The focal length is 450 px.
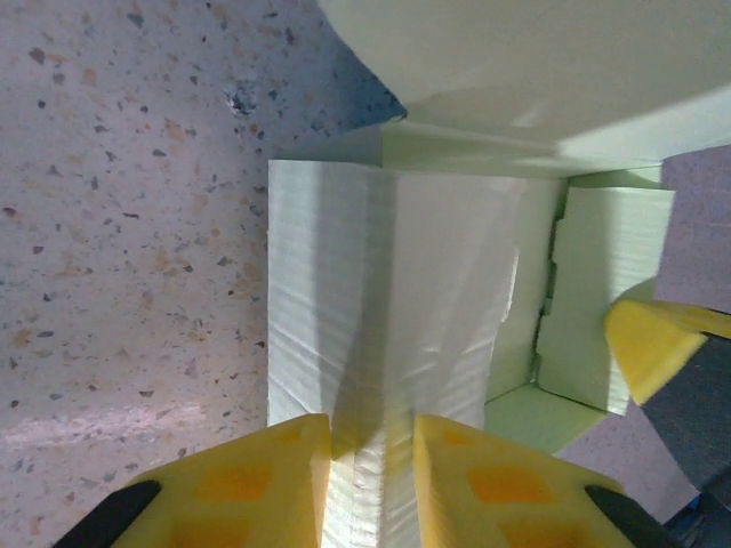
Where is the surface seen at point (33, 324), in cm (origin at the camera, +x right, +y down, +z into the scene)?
(-6.9, 1.1, 9.2)

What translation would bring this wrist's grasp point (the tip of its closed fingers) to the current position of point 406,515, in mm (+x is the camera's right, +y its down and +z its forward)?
(8, 20, 5)

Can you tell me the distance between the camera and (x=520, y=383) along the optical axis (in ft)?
0.71

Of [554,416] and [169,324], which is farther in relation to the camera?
[554,416]

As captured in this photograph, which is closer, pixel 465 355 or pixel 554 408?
pixel 465 355

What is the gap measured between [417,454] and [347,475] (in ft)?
0.06

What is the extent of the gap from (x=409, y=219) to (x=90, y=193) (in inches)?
2.65

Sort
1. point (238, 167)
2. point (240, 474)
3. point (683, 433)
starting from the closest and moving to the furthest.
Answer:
point (240, 474) < point (238, 167) < point (683, 433)

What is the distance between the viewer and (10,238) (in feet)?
0.28

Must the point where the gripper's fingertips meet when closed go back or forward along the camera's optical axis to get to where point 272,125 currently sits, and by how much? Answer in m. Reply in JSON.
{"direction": "forward", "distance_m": 0.020}

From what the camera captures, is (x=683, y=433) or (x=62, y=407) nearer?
(x=62, y=407)

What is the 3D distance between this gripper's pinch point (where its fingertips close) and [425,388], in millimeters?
15

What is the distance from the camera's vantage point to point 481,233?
98 mm

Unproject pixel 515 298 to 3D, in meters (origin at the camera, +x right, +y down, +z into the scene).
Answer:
(0.066, 0.011, 0.195)

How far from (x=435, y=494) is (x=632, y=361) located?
14.0 centimetres

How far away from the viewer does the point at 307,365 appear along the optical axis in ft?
0.33

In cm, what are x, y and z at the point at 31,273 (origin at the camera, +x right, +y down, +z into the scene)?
(-6.8, 0.0, 9.0)

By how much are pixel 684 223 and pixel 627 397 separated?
0.595 feet

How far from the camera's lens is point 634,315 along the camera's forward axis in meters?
0.18

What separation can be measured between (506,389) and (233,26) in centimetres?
18.4

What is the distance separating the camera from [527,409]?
0.20m

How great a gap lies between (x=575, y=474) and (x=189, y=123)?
10.3 centimetres

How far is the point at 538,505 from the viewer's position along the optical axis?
0.06 m

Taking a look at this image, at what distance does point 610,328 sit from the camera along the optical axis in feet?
0.61

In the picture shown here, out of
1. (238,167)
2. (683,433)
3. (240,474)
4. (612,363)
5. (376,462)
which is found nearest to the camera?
(240,474)

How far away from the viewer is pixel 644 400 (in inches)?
6.50

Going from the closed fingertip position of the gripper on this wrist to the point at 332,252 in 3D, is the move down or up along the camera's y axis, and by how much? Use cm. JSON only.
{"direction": "up", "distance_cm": 3.8}
